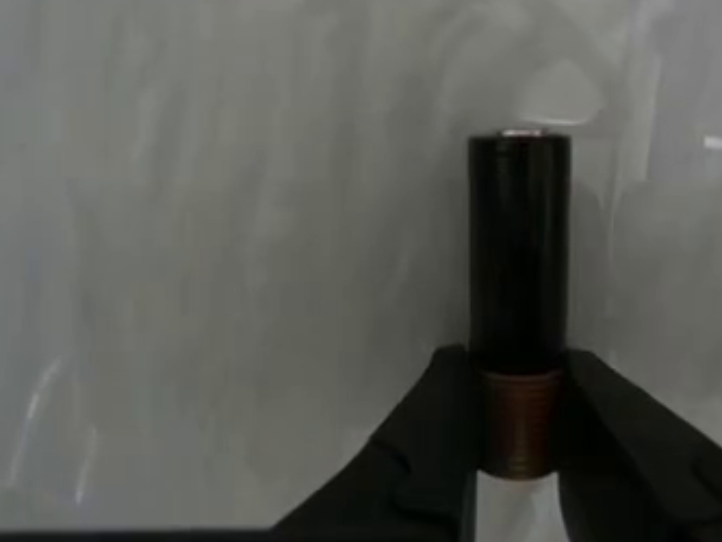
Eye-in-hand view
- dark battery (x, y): <519, 246>
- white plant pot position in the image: No white plant pot in view
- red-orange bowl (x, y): Not in the image
